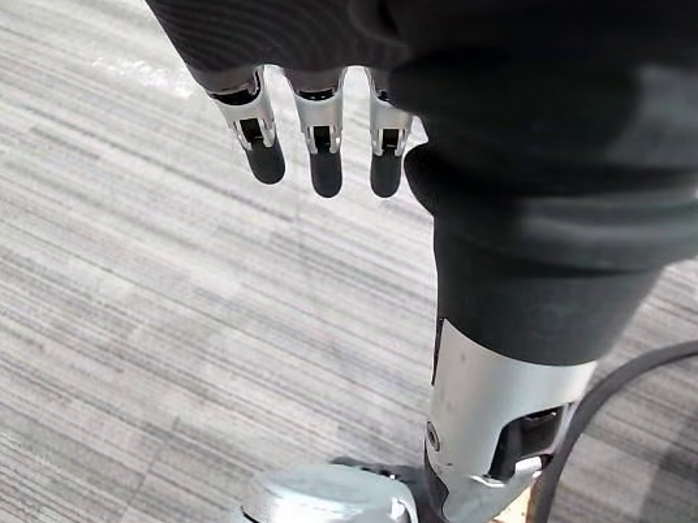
**Which is the far one, the spot at pixel [317, 142] or the spot at pixel [97, 94]? Use a full sentence.**
Depth comparison of the spot at pixel [317, 142] and the spot at pixel [97, 94]: the farther is the spot at pixel [97, 94].

**Which is at a greater distance from the camera, the spot at pixel [435, 401] or the spot at pixel [482, 7]? Use a full sentence.**
Of the spot at pixel [435, 401] and the spot at pixel [482, 7], the more remote from the camera is the spot at pixel [435, 401].

**What's the depth of the spot at pixel [190, 457] in this frame? Tell me briefly.**
The spot at pixel [190, 457] sits 504 millimeters from the camera.

**whether the spot at pixel [57, 472] is farther from the viewer than the spot at pixel [132, 199]**
No

**How distant is the spot at pixel [317, 142] from the spot at pixel [435, 401]? Use a full sentence.**
The spot at pixel [435, 401] and the spot at pixel [317, 142] sit about 116 millimeters from each other.

**From the spot at pixel [97, 94], how far is the spot at pixel [57, 472]? Use a full sentence.**
The spot at pixel [57, 472] lies at a distance from the spot at pixel [97, 94] of about 625 millimeters.

